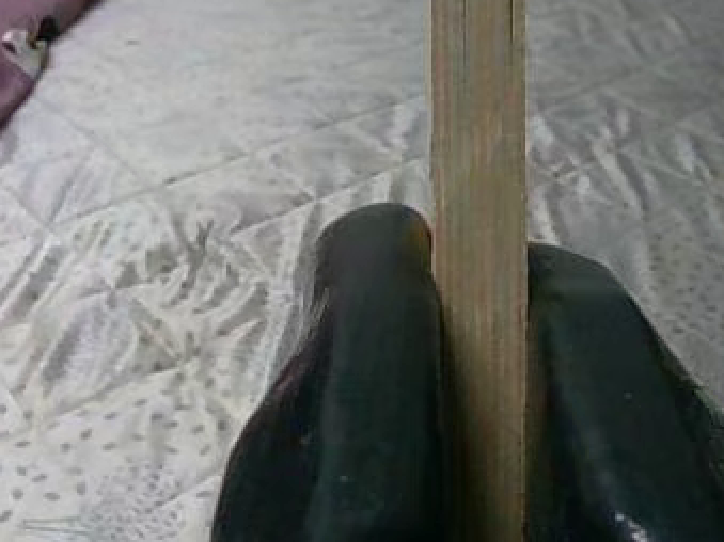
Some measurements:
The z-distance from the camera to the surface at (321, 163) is 77 cm.
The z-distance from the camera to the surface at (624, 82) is 91 cm.
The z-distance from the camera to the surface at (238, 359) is 58 cm.
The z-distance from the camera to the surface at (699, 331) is 61 cm.
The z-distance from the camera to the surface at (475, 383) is 8 cm.
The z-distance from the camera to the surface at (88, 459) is 52 cm.
